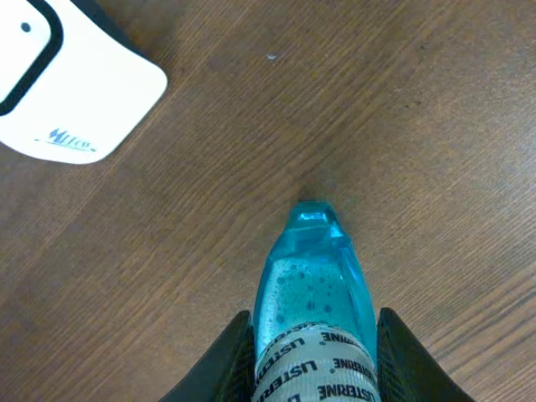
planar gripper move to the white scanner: left 140 mm, then up 42 mm
